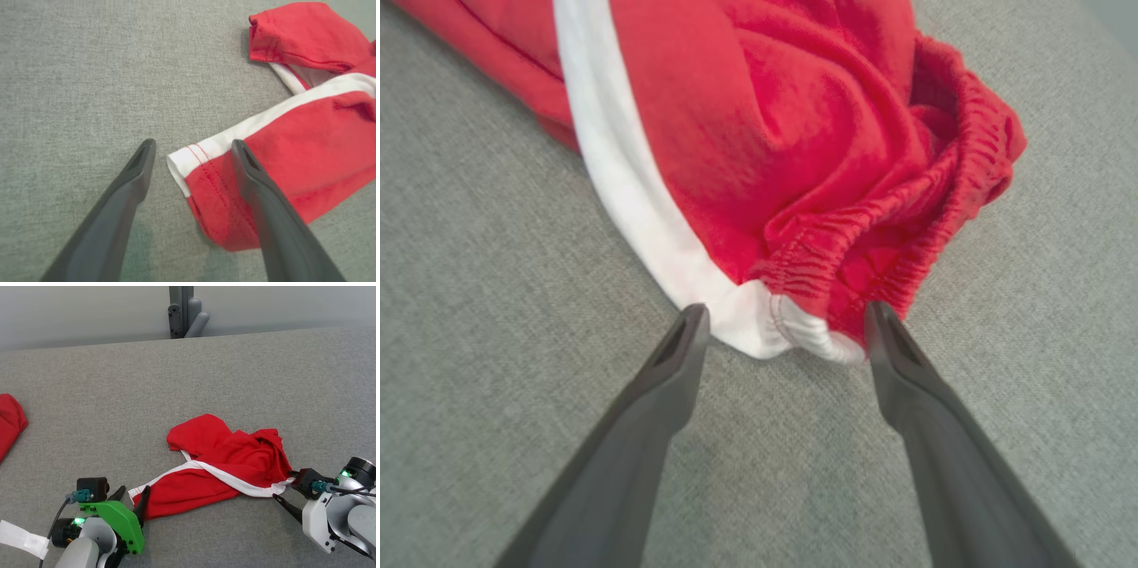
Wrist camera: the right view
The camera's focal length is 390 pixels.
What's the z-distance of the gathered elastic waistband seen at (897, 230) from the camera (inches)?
4.6 inches.

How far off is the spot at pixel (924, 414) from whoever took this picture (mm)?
Somewhere near 73 millimeters.

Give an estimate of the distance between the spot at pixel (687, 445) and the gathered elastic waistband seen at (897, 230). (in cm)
Straight line: 9.0 centimeters.

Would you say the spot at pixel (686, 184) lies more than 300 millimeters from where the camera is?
No

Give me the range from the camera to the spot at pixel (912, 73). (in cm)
I'd say 12.8 centimeters.

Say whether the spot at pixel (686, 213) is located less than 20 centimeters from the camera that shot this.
Yes

